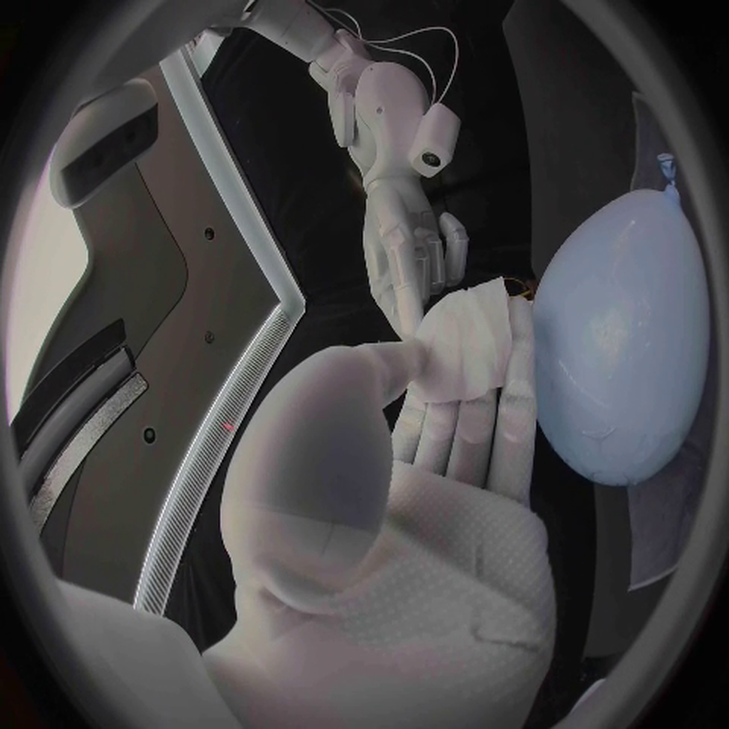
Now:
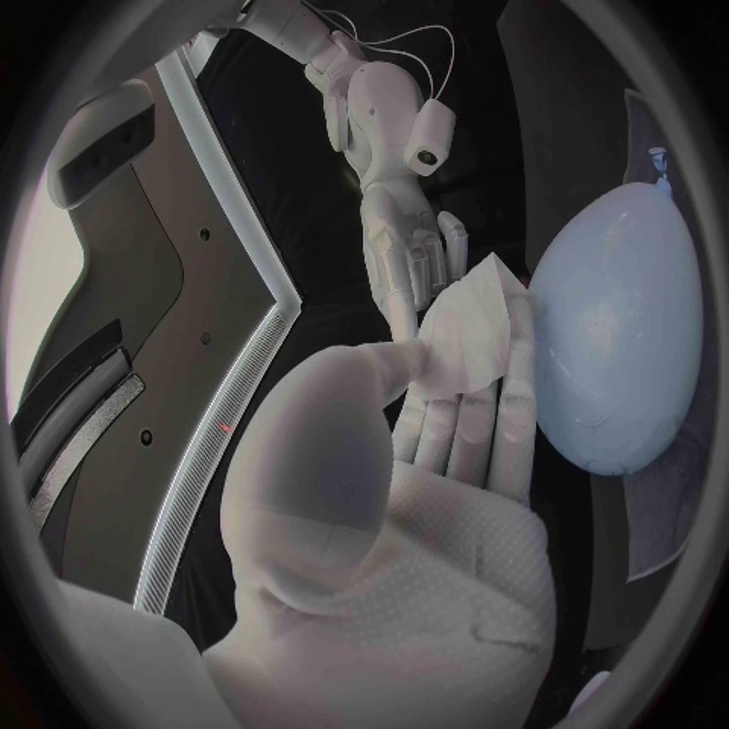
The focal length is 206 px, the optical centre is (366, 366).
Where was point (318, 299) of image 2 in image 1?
[321, 300]
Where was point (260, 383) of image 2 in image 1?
[263, 383]
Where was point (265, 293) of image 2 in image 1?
[269, 293]
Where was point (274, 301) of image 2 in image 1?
[278, 301]
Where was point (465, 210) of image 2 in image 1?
[468, 211]
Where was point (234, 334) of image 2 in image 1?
[238, 334]
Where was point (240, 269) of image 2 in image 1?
[244, 269]
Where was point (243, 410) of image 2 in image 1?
[246, 409]
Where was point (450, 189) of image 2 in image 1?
[455, 190]
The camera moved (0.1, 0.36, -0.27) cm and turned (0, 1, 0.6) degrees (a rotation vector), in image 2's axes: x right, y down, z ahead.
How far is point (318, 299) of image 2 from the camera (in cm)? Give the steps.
In image 1: (321, 300)
Lens distortion: too large to triangulate
Estimated depth: about 161.8 cm
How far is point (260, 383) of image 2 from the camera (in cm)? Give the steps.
In image 1: (263, 383)
Lens distortion: too large to triangulate
Estimated depth: about 137.4 cm
